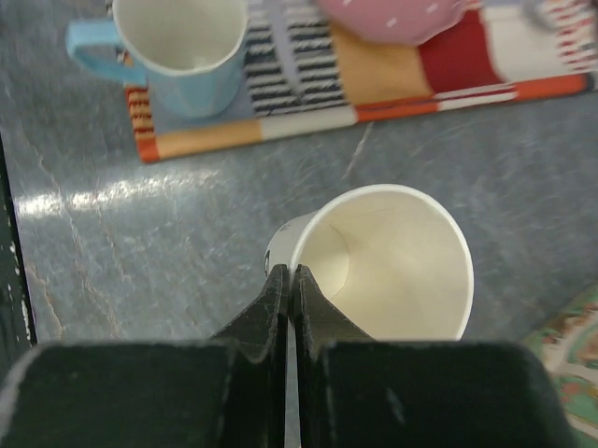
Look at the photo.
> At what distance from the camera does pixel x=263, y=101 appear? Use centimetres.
34.8
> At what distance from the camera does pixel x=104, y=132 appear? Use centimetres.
32.1
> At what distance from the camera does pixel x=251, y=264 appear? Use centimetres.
33.7
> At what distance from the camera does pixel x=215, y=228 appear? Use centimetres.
33.3
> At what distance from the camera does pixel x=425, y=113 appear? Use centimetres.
36.8
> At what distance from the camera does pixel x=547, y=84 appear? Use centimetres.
40.0
